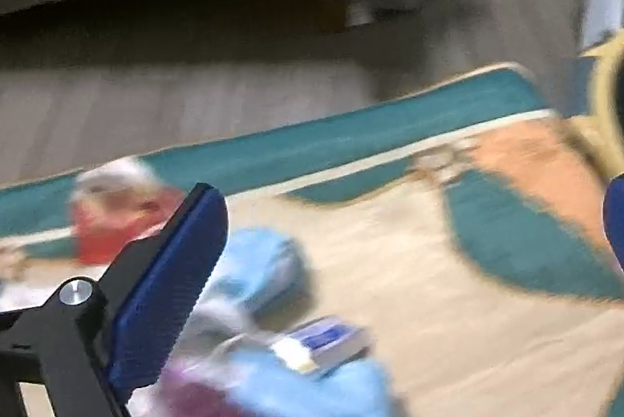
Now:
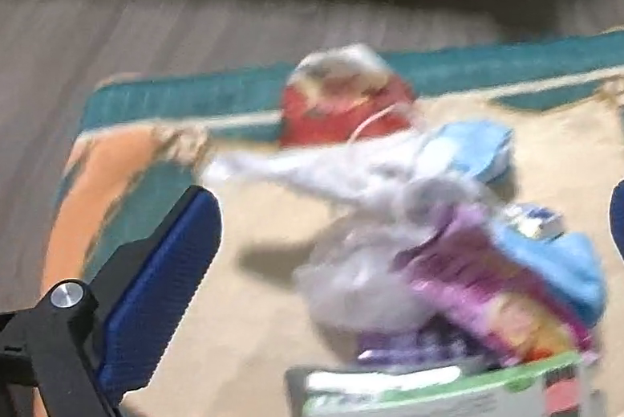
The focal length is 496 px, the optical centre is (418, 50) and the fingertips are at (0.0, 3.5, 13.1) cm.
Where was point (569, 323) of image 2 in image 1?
out of view
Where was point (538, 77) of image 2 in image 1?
[340, 161]
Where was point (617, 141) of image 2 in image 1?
[438, 229]
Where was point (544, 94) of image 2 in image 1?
[348, 180]
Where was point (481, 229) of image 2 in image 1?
[208, 382]
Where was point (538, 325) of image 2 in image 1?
out of view
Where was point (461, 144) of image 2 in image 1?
[237, 259]
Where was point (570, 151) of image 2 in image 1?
[379, 247]
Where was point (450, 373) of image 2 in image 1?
out of view
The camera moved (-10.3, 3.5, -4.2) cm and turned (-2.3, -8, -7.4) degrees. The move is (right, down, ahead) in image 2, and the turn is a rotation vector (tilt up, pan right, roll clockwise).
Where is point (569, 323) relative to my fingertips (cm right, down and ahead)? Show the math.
In image 1: out of view, so can't triangulate
Depth ≈ 20.3 cm
Right of the camera ≈ 7.3 cm
Down from the camera ≈ 13.0 cm
Offset = (right, down, depth) − fingertips = (7.3, 13.0, 20.3) − (0.0, 3.5, 13.1) = (7.3, 9.5, 7.2) cm
If I closed now, would that point be between the fingertips? no
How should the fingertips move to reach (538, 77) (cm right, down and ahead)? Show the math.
In image 1: (340, 161)
Lens distortion: small
With the camera's turn undone = (340, 161) rotated by (2.3, 8, 7.4) degrees = (398, 133)
Parallax in x = 398 − 538 = -140 px
Pixels from centre = 398 − 418 = -20 px
Depth = (focal length × move right − pixels from centre × move ahead) ÷ parallax = (496 × (-10.3) − (-20) × (-4.2)) ÷ (-140) = (-5108.8 − 84) ÷ (-140) = -5192.8 ÷ (-140) = 37.1 cm
Right of the camera ≈ 9.2 cm
Down from the camera ≈ 2.1 cm
Offset = (right, down, depth) − fingertips = (9.2, 2.1, 37.1) − (0.0, 3.5, 13.1) = (9.2, -1.4, 24.0) cm
If I closed now, would that point be between the fingertips? no
